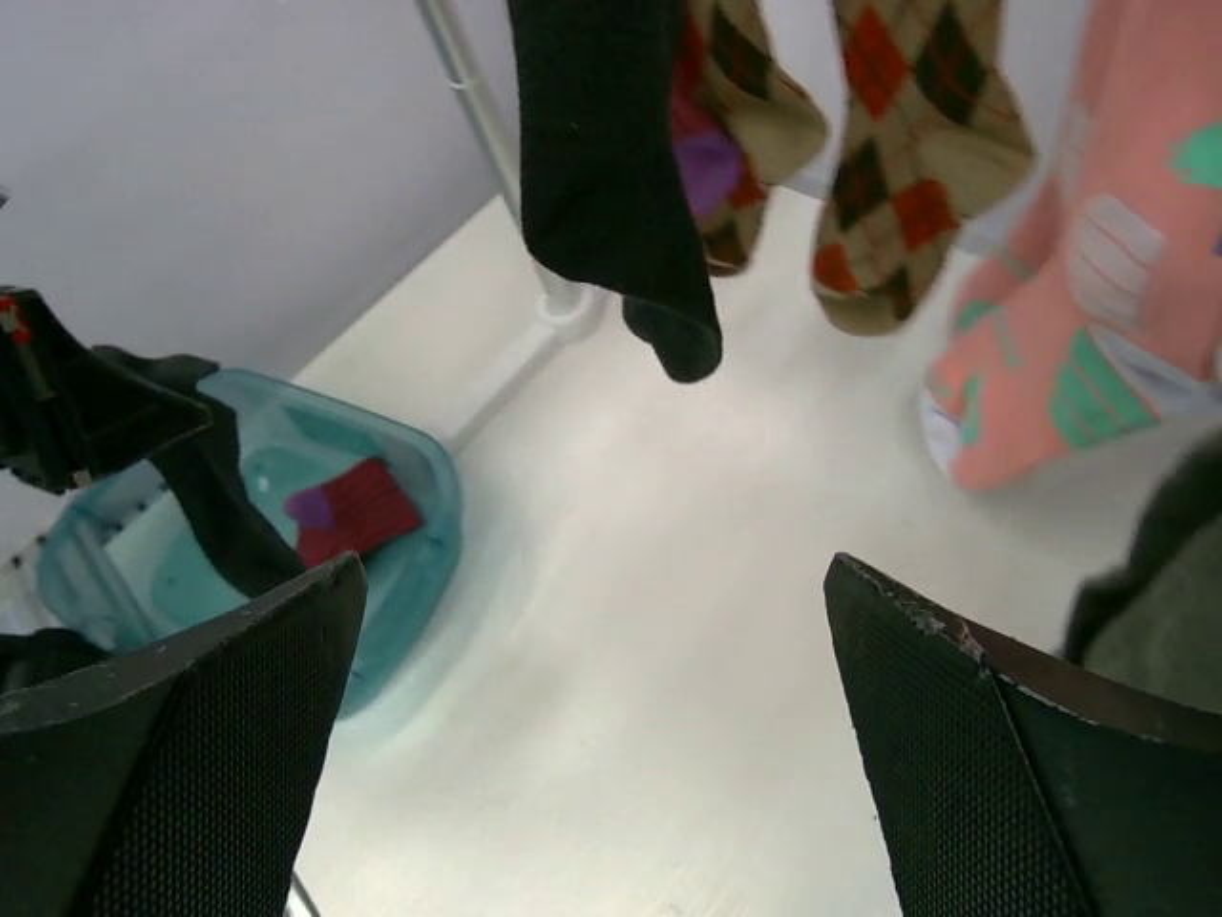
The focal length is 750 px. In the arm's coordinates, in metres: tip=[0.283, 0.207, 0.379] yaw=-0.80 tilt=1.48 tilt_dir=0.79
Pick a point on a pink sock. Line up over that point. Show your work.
Pink sock: pixel (1051, 363)
Where the gripper would land: (752, 836)
Offset right in the picture ≈ 0.189 m
Offset up in the picture ≈ 0.190 m
Picture right, in the arm's axes = (cos(yaw), sin(yaw)) = (cos(-0.80), sin(-0.80)) = (0.697, -0.717)
Picture up, in the arm's axes = (-sin(yaw), cos(yaw)) = (0.717, 0.697)
Move = offset right × picture right + offset up × picture up = 0.189 × (0.697, -0.717) + 0.190 × (0.717, 0.697) = (0.268, -0.003) m
Goal = tip + move = (0.283, 0.207) + (0.268, -0.003) = (0.551, 0.204) m
Distance to move = √(0.268² + (-0.003)²) = 0.268 m
Lined up to begin with (within 0.02 m)? 0.268 ≥ 0.02, so no
